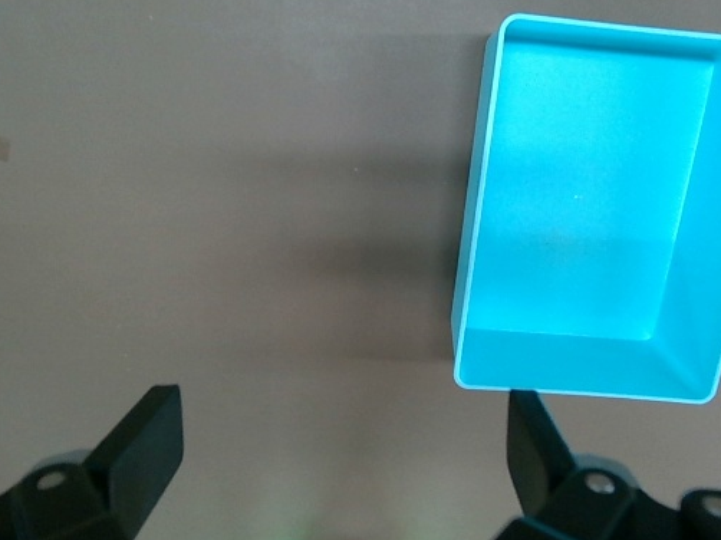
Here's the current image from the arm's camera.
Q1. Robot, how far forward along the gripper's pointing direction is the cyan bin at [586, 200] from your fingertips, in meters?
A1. 0.393

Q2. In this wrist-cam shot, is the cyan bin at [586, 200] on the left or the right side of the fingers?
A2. right

